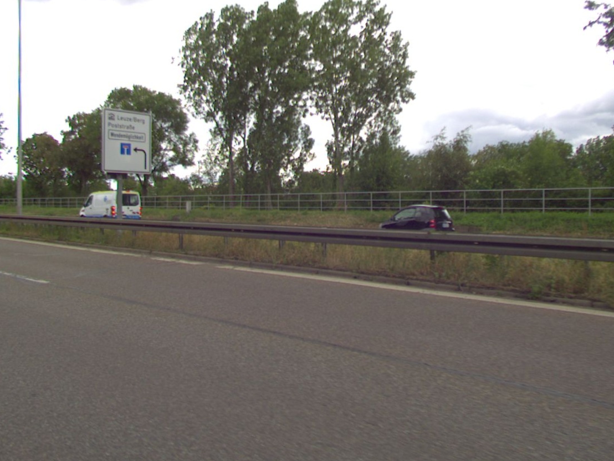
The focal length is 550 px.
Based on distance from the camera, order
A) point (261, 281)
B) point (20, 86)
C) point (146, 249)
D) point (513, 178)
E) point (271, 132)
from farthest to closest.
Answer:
point (271, 132), point (513, 178), point (20, 86), point (146, 249), point (261, 281)

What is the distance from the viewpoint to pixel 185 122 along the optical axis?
59.6m

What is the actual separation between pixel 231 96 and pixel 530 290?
38.3 m

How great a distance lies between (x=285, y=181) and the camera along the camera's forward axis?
165ft

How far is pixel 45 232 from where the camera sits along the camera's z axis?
69.1 feet

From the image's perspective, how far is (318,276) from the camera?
35.4 ft

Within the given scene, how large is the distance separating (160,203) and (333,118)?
720 inches

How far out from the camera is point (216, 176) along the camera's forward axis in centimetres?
5684

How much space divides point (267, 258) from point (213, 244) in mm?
2339

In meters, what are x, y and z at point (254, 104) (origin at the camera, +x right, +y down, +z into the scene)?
(-4.16, -9.77, 43.54)

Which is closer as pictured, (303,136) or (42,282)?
(42,282)

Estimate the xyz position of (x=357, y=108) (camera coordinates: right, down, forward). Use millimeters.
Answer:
(3496, -8305, 38167)

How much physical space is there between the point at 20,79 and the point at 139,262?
14018 mm

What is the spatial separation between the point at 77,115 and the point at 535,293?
68.0 m

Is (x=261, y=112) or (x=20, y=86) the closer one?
(x=20, y=86)

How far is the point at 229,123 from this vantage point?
155ft

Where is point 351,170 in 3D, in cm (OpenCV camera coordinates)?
(324, -421, 3972)

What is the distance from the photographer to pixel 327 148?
1551 inches

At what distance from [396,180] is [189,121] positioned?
1136 inches

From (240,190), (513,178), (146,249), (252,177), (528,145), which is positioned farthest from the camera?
(240,190)

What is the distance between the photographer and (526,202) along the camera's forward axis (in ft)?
106

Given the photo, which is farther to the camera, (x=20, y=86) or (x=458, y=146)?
(x=458, y=146)

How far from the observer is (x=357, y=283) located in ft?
32.5
